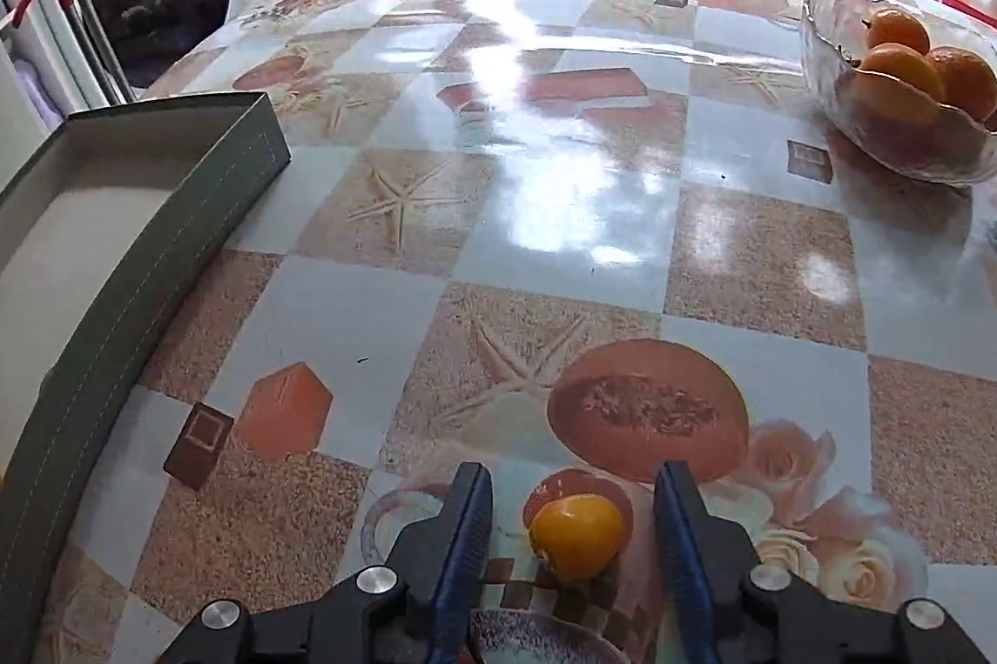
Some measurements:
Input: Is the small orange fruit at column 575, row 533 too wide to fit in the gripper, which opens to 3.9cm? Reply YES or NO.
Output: NO
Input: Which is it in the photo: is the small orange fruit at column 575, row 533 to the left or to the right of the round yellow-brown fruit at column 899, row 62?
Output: left
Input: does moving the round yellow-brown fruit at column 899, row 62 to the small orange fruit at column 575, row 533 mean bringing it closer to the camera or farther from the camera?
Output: closer
